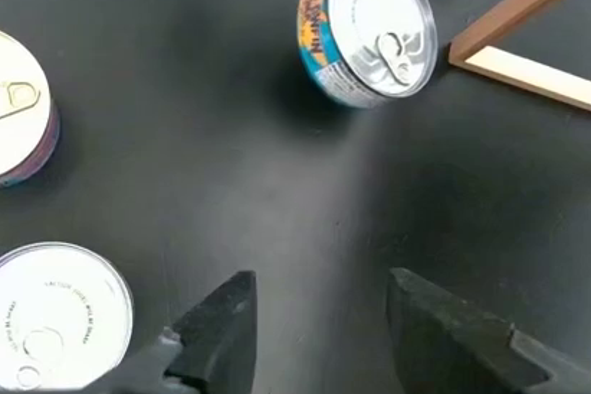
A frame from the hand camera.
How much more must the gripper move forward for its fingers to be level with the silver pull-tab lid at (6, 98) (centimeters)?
Close to 15.4 cm.
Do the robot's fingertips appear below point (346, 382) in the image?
Nope.
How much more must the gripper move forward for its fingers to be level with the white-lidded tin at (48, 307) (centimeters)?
Close to 12.2 cm.
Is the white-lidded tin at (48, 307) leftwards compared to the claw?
Yep.
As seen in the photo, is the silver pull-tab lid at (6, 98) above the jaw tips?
Yep.
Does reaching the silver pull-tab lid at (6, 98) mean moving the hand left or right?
Left, that's it.
